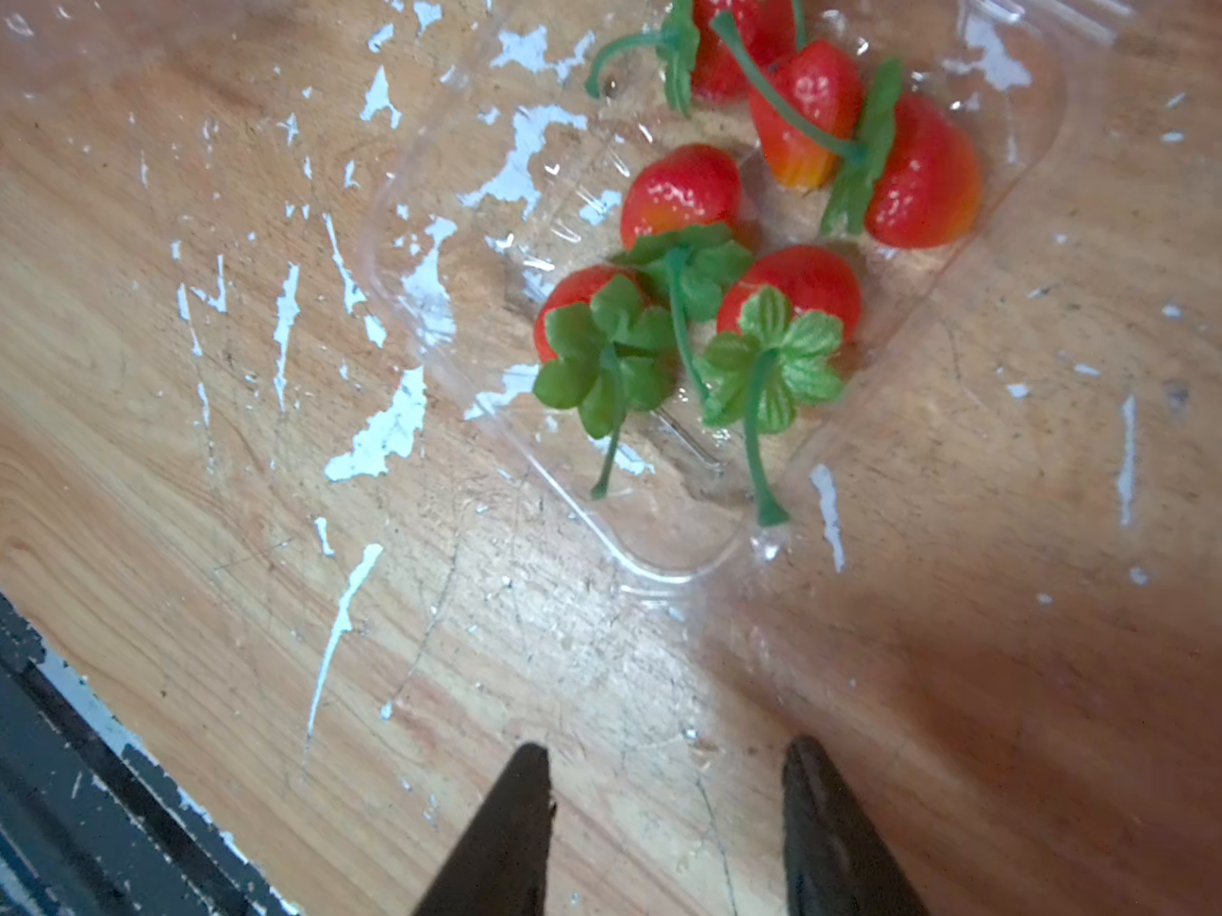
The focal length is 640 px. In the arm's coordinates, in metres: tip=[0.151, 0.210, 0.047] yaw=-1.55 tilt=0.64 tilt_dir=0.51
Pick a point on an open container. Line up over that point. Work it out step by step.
Open container: pixel (667, 538)
Where the gripper would land: (734, 700)
Gap right in the picture ≈ -0.014 m
Gap up in the picture ≈ 0.030 m
Picture right, in the arm's axes = (cos(yaw), sin(yaw)) = (cos(-1.55), sin(-1.55)) = (0.021, -1.000)
Picture up, in the arm's axes = (-sin(yaw), cos(yaw)) = (1.000, 0.021)
Move = gap right × picture right + gap up × picture up = -0.014 × (0.021, -1.000) + 0.030 × (1.000, 0.021) = (0.030, 0.015) m
Target = tip + move = (0.151, 0.210) + (0.030, 0.015) = (0.181, 0.225) m
Length of the move = √(0.030² + 0.015²) = 0.034 m
Lined up before moving (within 0.02 m)? 0.034 ≥ 0.02, so no
